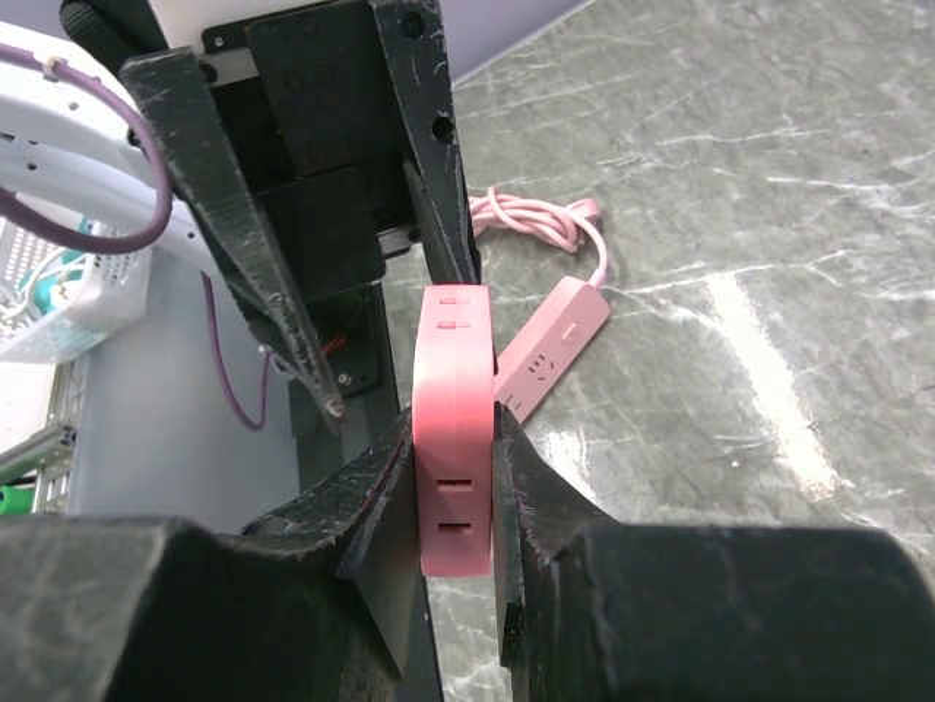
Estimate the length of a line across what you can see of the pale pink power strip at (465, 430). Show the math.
Actual size ≈ 1.6 cm
Endpoints: (414, 430), (493, 430)
Size in pixels = 493 - 414 = 79 px
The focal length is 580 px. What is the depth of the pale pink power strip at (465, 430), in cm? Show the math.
Distance = focal length × actual size / size in pixels = 580 × 1.6 / 79 = 11.7 cm
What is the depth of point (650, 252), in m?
0.48
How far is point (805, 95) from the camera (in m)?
0.47
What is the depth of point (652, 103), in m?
0.54
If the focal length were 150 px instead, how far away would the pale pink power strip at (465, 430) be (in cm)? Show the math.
Distance = focal length × actual size / size in pixels = 150 × 1.6 / 79 = 3.0 cm
